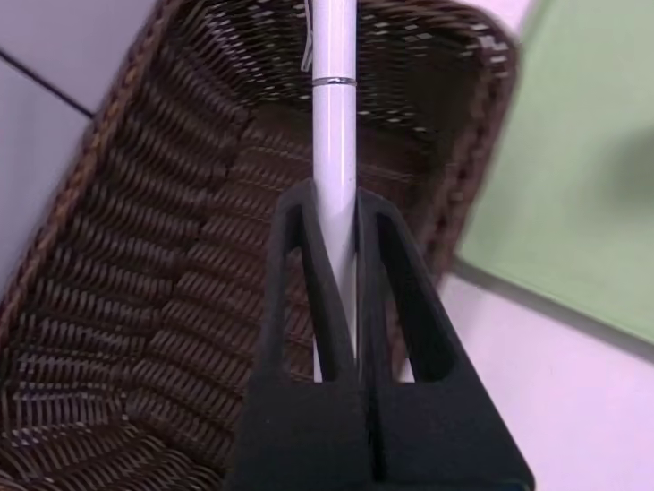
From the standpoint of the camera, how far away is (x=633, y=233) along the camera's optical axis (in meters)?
0.313

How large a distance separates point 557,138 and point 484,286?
9.5 centimetres

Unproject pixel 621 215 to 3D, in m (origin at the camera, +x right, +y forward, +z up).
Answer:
(0.157, 0.317, 0.016)

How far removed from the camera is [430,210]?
245mm

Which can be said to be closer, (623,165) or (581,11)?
(623,165)

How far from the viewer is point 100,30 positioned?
288 millimetres

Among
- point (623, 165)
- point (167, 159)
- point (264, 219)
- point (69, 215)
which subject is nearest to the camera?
point (69, 215)

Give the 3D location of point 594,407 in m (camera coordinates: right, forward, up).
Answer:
(0.134, 0.300, -0.081)

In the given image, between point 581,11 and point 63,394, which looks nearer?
point 63,394

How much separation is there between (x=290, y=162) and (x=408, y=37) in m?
0.123

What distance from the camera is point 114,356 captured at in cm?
35.5

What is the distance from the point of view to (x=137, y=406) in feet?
1.173

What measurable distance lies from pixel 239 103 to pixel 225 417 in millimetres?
199

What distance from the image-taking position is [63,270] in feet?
1.003

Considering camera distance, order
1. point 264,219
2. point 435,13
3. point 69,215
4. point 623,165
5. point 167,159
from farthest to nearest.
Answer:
point 264,219 → point 167,159 → point 623,165 → point 69,215 → point 435,13

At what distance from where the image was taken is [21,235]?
295mm

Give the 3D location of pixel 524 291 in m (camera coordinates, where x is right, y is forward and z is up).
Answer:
(0.107, 0.324, -0.025)

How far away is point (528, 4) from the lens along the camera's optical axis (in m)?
0.362

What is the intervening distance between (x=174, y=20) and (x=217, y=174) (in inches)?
4.14

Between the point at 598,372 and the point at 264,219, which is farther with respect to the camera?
the point at 264,219

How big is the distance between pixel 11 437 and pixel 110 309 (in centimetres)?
8.6

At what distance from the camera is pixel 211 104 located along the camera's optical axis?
0.361 m
